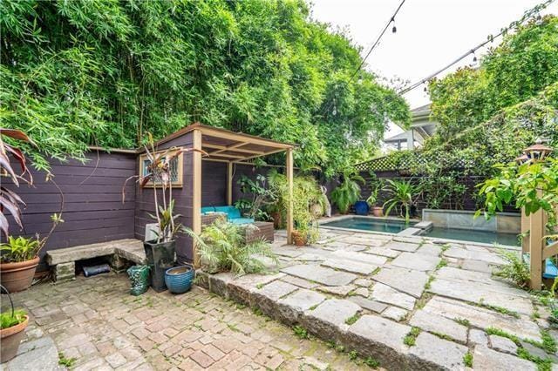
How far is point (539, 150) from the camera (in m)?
2.788
